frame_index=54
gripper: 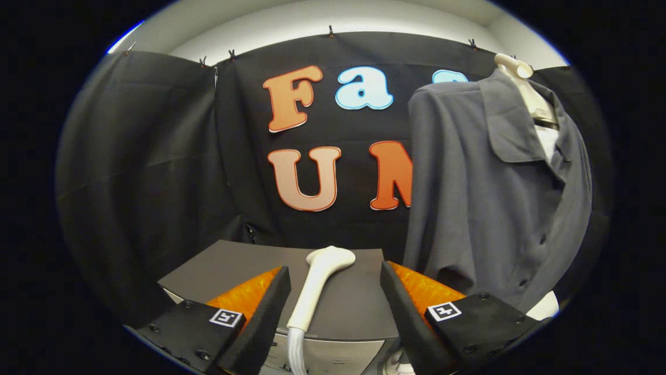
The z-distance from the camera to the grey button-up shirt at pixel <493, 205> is 16 cm.
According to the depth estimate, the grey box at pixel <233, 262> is 43 cm from the camera.
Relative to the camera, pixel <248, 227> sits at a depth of 103 cm.
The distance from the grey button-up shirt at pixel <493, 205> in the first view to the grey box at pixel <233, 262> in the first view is 58 cm.
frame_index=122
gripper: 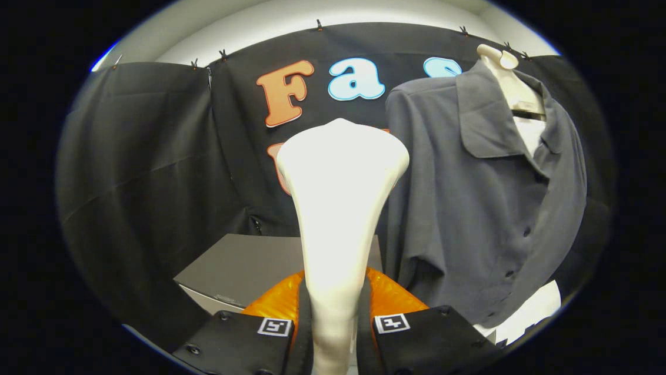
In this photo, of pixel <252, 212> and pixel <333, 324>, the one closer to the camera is pixel <333, 324>.
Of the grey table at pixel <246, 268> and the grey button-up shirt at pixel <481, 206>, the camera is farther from the grey table.
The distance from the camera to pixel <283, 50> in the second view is 68 cm.
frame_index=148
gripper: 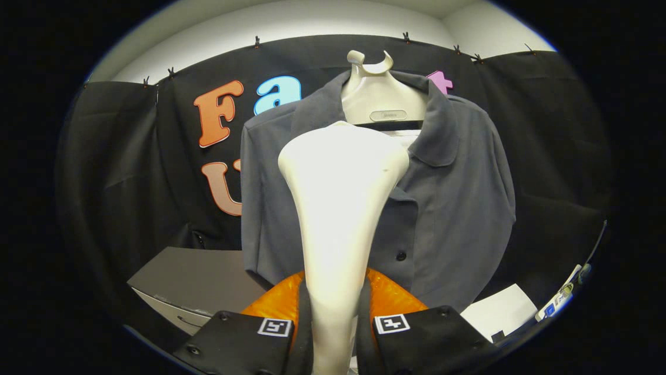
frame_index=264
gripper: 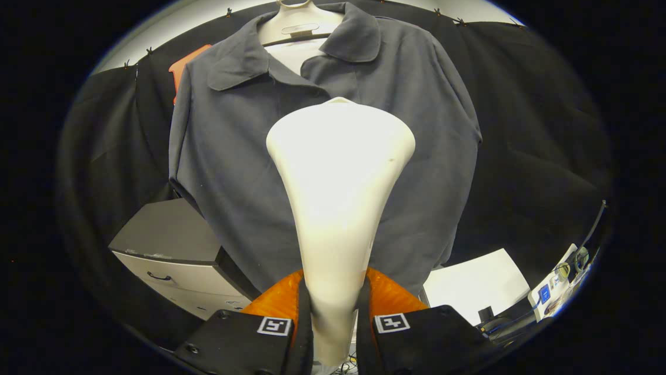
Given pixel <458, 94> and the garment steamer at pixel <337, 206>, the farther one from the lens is pixel <458, 94>.
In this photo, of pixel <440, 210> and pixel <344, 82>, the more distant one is pixel <440, 210>.
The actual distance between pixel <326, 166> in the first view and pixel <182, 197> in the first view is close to 68 cm.
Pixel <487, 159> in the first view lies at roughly 17 cm from the camera.
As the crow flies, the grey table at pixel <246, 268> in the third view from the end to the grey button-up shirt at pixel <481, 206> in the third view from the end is 53 cm.
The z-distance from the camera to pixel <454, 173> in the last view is 26 cm.
